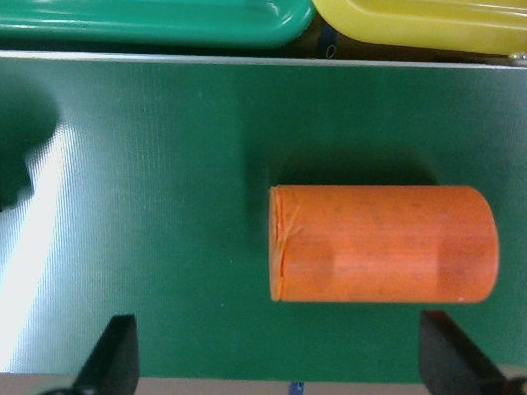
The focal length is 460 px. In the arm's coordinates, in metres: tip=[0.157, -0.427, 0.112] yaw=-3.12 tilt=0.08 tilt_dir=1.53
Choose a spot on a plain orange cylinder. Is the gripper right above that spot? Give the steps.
Plain orange cylinder: at (348, 242)
Where the gripper would land: (271, 299)
Gap right in the picture ≈ 0.028 m
Gap up in the picture ≈ 0.022 m
Picture right, in the arm's axes = (cos(yaw), sin(yaw)) = (cos(-3.12), sin(-3.12)) = (-1.000, -0.022)
Picture up, in the arm's axes = (-sin(yaw), cos(yaw)) = (0.022, -1.000)
Move = gap right · picture right + gap up · picture up = 0.028 · (-1.000, -0.022) + 0.022 · (0.022, -1.000) = (-0.028, -0.023) m
Target = tip + move = (0.157, -0.427) + (-0.028, -0.023) = (0.129, -0.450) m
Distance to move = √((-0.028)² + (-0.023)²) = 0.036 m
Lined up (within 0.02 m)? 0.036 ≥ 0.02, so no
